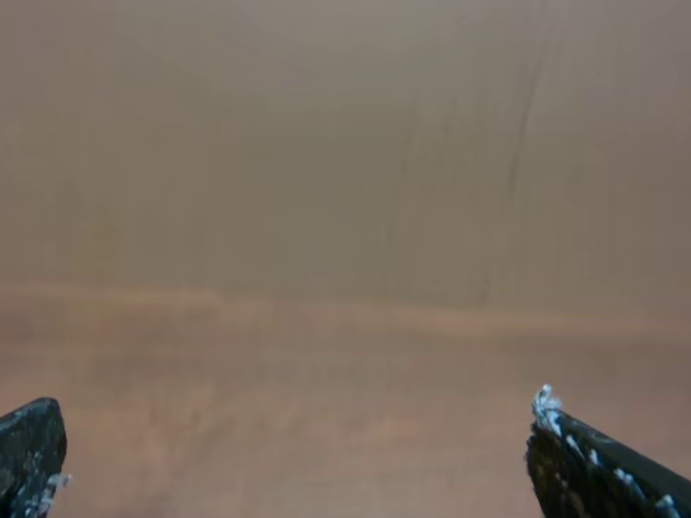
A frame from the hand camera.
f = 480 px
Operator: Is the surface at column 85, row 212 in front of the surface at column 145, row 348, as seen from the camera? Yes or no?
Robot: No
Operator: I'm trying to figure out if the surface at column 25, row 347 or the surface at column 484, row 314 is closer to the camera. Which?
Robot: The surface at column 25, row 347
Operator: Compute the depth of the surface at column 206, row 197 in camera coordinates.
Robot: 59.5 centimetres
